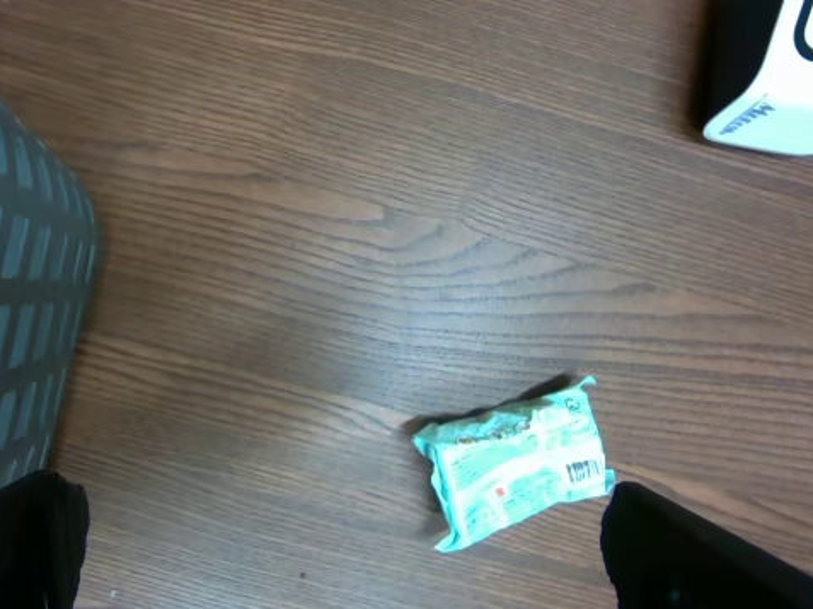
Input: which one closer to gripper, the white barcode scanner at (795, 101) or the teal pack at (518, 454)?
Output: the teal pack
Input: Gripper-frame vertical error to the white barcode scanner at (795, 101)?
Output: up 0.041 m
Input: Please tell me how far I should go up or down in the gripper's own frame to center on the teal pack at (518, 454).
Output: down 0.154 m
